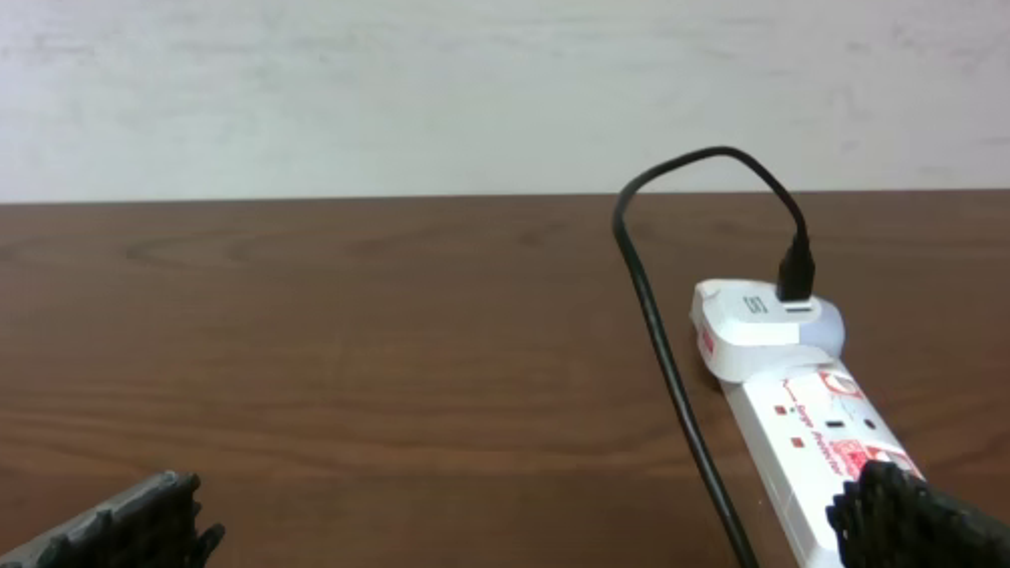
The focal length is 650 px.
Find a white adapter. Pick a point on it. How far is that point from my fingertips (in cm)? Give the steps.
Where the fingertips would meet: at (504, 535), depth ~ 9.5 cm
White adapter: at (814, 428), depth ~ 30.5 cm
Ahead = object depth - fingertip depth = 30.5 - 9.5 = 21.0 cm
Right of the fingertips ~ 14.5 cm
Down from the fingertips ~ 2.8 cm
Straight-line distance = sqrt(ahead**2 + right**2 + down**2) = sqrt(21.0**2 + 14.5**2 + 2.8**2) = 25.7 cm
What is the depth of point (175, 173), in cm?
59.9
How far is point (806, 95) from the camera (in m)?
0.563
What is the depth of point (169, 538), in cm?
8.8
